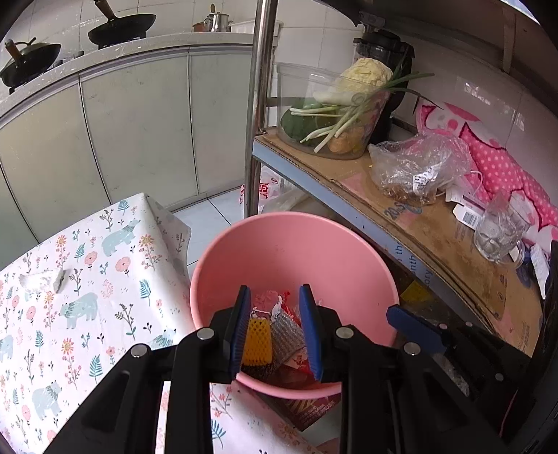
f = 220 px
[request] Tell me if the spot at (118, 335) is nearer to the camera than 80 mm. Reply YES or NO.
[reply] NO
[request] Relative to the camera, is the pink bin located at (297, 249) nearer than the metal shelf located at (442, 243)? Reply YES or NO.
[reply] NO
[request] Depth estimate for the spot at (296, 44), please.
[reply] The distance from the camera to the spot at (296, 44) comes out to 670 mm.
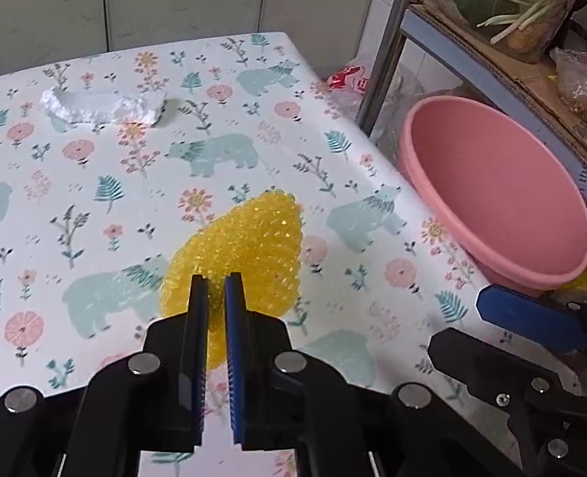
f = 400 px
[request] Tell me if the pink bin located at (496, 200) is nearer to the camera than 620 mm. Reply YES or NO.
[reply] YES
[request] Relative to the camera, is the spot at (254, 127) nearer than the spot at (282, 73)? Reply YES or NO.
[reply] YES
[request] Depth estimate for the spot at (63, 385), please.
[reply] The distance from the camera to the spot at (63, 385) comes out to 162 mm.
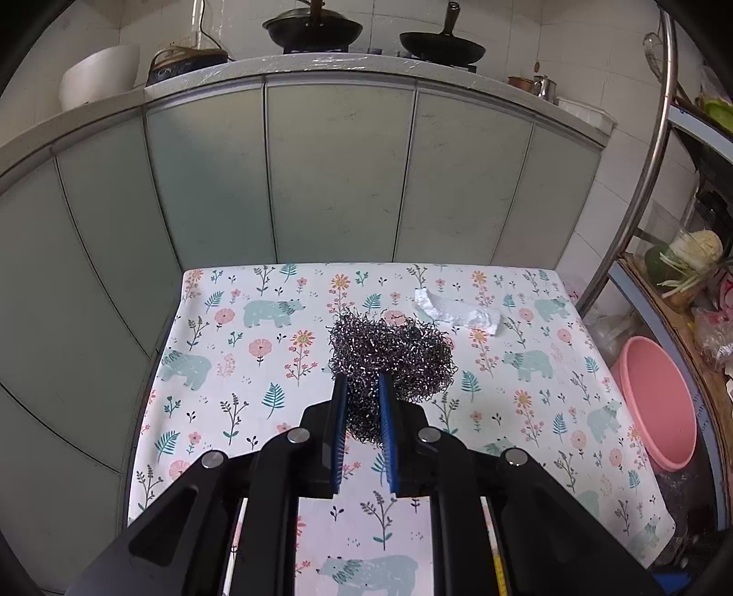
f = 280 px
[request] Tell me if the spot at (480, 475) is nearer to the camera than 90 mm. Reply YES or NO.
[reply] YES
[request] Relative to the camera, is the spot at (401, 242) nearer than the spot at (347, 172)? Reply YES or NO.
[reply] NO
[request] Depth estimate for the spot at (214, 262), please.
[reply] The distance from the camera to the spot at (214, 262) comes out to 884 mm.
